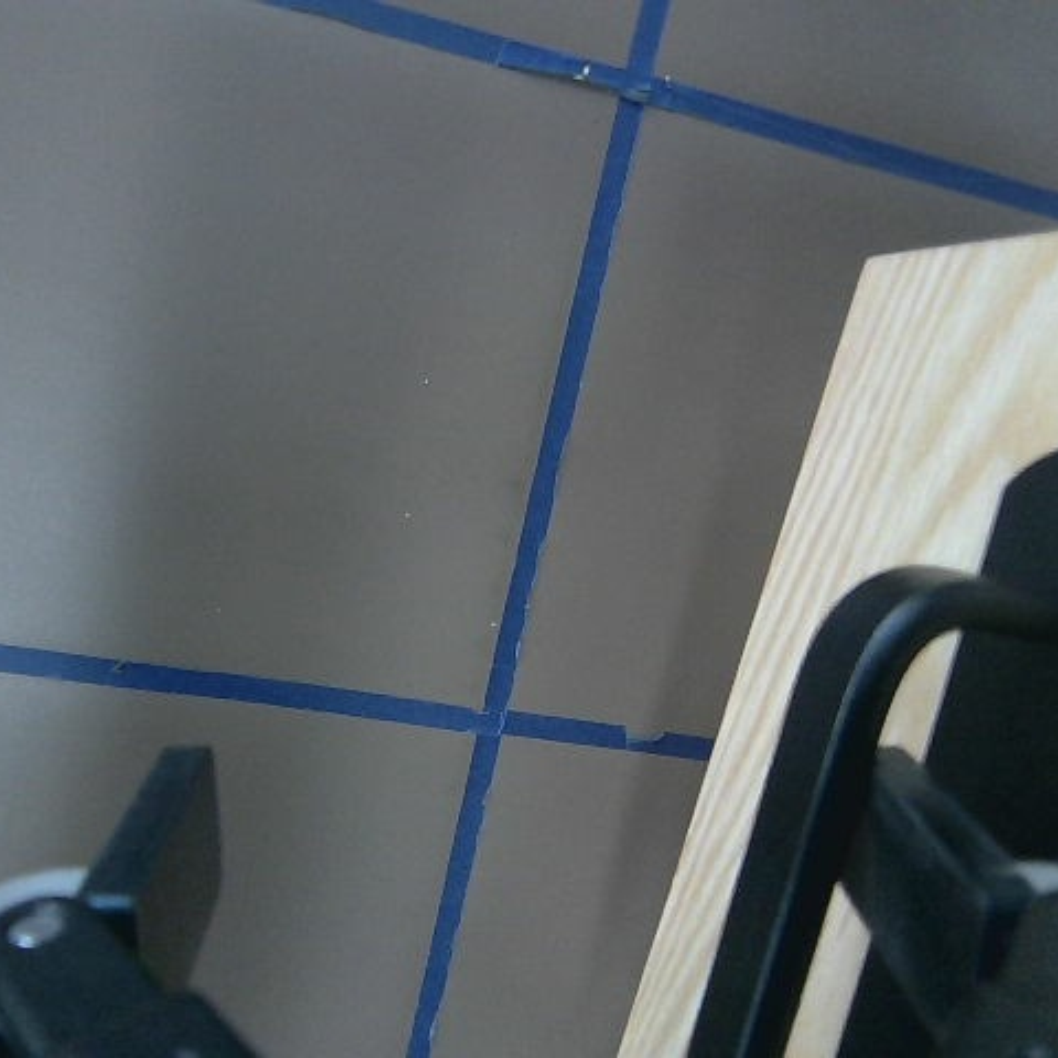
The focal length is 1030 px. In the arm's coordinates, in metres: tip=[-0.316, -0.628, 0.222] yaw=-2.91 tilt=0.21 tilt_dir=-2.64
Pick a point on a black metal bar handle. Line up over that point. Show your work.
Black metal bar handle: pixel (807, 818)
Spot straight below the gripper: (376, 546)
Gap right in the image ~ 0.028 m
Gap up in the image ~ 0.005 m, ignoring height (the point only appears below the landing spot because of the viewpoint)
Image right, in the arm's axes = (cos(yaw), sin(yaw)) = (cos(-2.91), sin(-2.91)) = (-0.973, -0.230)
Image up, in the arm's axes = (-sin(yaw), cos(yaw)) = (0.230, -0.973)
Move = gap right * image right + gap up * image up = 0.028 * (-0.973, -0.230) + 0.005 * (0.230, -0.973) = (-0.026, -0.011) m
New position = tip + move = (-0.316, -0.628) + (-0.026, -0.011) = (-0.342, -0.639) m
Distance to move = sqrt((-0.026)**2 + (-0.011)**2) = 0.028 m
Lined up before the move (within 0.02 m)? 0.028 >= 0.02, so no
